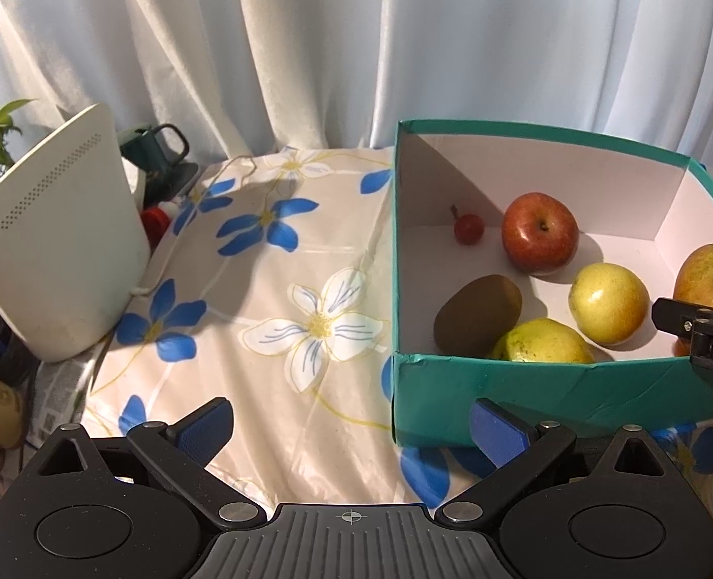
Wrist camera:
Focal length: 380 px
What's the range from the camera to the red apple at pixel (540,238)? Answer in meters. I'd say 0.262 metres.
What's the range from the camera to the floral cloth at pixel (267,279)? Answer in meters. I'd say 0.320 metres.
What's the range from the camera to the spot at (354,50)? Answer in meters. I'd say 0.365 metres.
